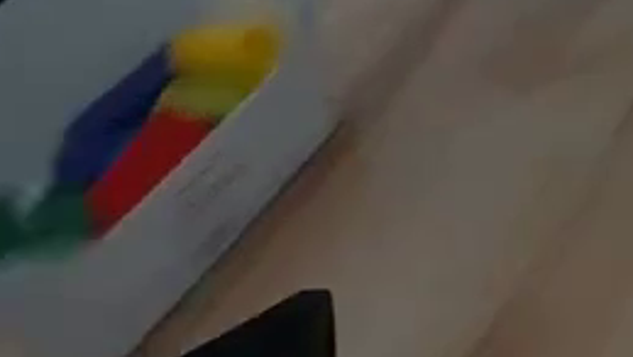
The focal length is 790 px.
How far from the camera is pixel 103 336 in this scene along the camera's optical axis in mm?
333

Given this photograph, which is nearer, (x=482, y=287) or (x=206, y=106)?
(x=482, y=287)

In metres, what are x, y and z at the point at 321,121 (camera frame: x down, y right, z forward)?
(-0.027, 0.004, 0.385)

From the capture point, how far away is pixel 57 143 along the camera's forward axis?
44.2cm

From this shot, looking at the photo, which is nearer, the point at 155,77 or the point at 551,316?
the point at 551,316

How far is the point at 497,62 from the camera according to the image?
399 millimetres

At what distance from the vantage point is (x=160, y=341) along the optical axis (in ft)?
1.15

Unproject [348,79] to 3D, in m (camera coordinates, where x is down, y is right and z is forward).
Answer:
(-0.052, 0.018, 0.428)

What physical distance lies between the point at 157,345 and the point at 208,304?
0.03 m

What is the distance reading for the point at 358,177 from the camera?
1.236 feet

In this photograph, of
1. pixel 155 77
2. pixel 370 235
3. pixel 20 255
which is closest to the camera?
pixel 370 235

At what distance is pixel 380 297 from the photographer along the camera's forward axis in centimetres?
32.6

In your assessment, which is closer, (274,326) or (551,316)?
(274,326)

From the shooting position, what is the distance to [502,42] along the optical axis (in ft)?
1.34

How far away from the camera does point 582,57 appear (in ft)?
1.25

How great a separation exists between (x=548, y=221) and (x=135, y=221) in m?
0.16

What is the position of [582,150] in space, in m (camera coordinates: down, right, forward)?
(-0.013, 0.119, 0.341)

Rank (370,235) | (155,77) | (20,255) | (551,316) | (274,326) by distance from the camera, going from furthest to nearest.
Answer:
(155,77) → (20,255) → (370,235) → (551,316) → (274,326)

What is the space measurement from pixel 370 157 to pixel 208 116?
80 mm

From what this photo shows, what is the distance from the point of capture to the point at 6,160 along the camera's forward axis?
1.397ft

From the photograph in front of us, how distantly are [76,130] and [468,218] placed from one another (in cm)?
20.8

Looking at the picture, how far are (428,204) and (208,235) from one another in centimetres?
9.4

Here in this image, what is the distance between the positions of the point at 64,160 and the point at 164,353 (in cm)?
12.1
